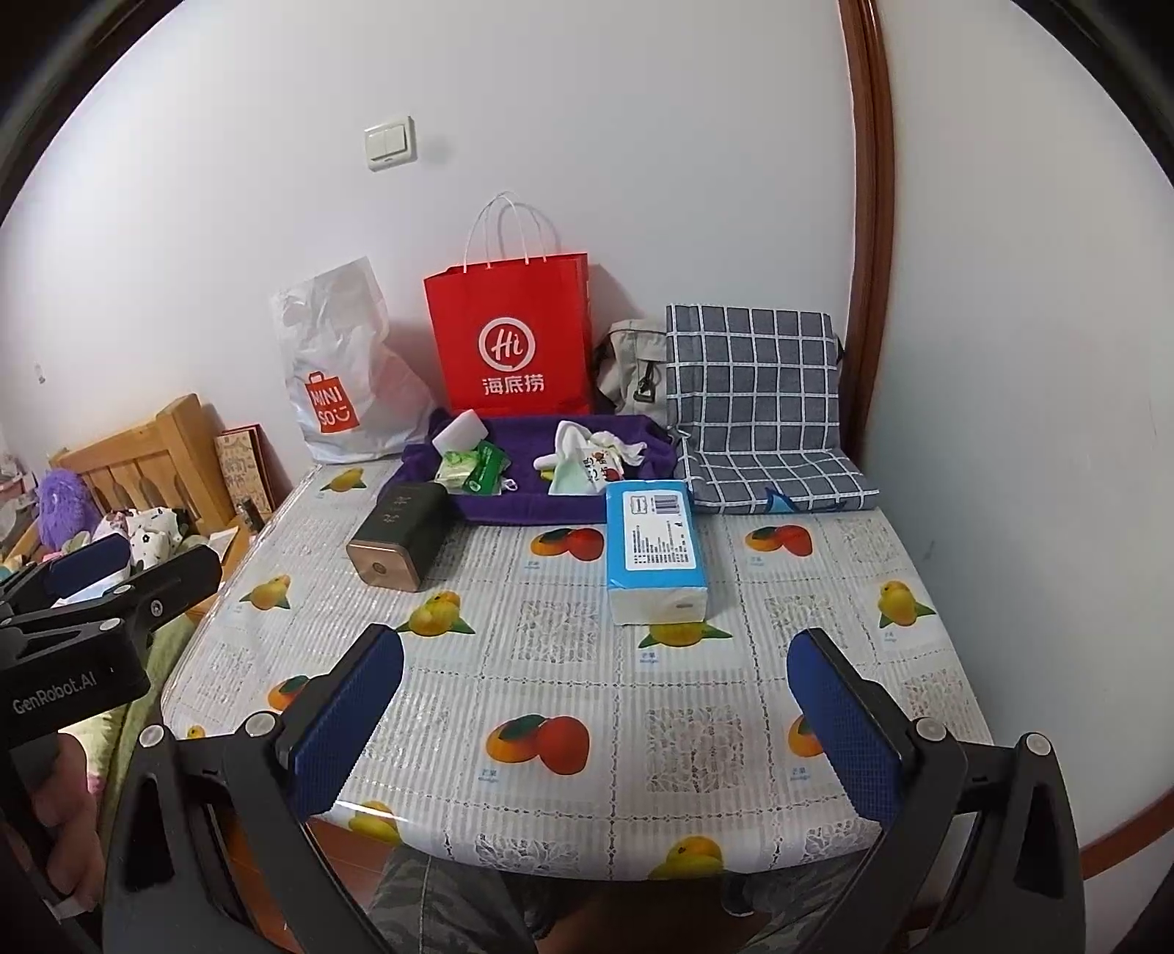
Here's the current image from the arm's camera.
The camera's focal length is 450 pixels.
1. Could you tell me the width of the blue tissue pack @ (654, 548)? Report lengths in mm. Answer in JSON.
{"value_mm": 88}
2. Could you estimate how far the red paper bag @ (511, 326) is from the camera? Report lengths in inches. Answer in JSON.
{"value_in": 24.1}
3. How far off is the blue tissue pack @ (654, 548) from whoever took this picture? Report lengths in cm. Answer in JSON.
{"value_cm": 41.9}
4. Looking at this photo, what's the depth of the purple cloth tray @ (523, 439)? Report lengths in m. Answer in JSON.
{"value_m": 0.690}
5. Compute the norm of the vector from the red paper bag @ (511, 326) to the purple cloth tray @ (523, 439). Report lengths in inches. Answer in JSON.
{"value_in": 6.9}
